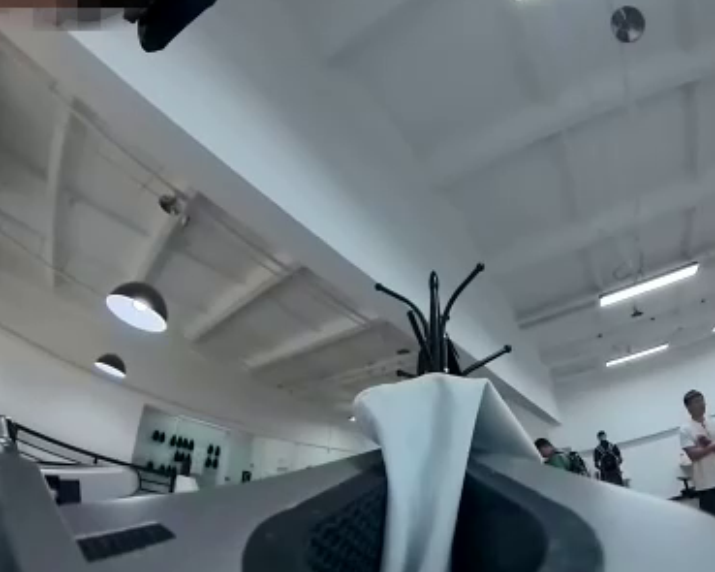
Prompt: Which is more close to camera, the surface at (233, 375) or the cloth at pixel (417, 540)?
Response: the cloth at pixel (417, 540)

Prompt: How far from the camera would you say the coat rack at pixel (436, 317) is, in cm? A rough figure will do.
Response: 74 cm from the camera.

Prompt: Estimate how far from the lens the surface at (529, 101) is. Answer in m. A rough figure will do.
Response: About 1.94 m.

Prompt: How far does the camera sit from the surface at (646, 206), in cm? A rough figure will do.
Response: Around 222 cm.

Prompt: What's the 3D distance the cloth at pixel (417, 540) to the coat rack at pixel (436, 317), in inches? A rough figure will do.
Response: roughly 27 in

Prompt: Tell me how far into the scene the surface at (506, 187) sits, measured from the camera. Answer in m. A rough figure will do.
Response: 2.61 m.

